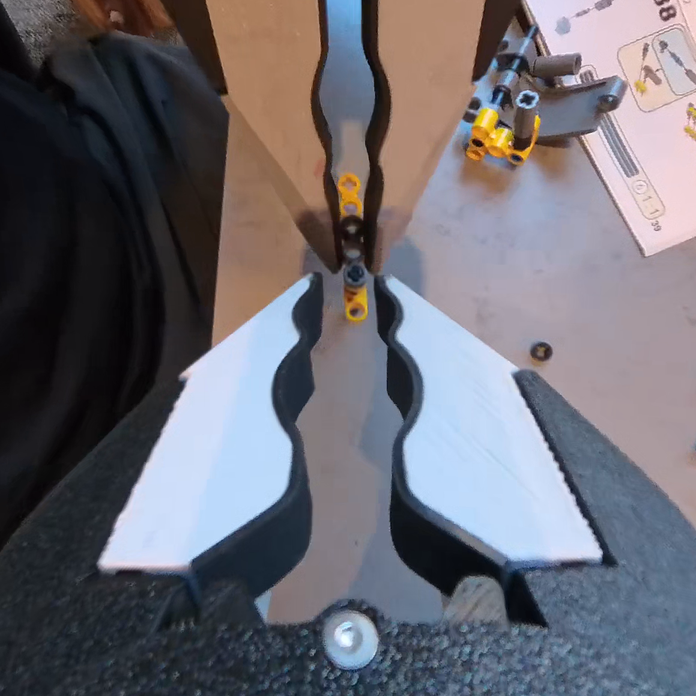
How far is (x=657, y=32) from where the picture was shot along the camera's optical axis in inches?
7.64

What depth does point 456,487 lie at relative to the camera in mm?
74

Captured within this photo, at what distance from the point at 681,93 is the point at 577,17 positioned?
0.177 feet

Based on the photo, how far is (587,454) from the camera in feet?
0.259

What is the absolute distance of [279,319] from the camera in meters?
0.113

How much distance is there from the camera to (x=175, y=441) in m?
0.081

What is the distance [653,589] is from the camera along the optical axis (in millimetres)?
61

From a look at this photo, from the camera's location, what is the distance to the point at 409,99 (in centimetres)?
11.7

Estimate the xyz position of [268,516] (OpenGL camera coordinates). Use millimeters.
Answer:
(-11, -24, -70)

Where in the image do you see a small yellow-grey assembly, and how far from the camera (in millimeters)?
[526, 115], 162 millimeters

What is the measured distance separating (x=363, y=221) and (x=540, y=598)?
0.382 ft

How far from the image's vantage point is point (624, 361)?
0.187 meters

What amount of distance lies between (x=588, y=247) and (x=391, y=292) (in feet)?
0.373

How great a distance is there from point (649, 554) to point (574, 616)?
0.050 ft

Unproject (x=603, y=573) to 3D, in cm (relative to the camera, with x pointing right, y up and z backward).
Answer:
(3.3, -2.9, -6.3)
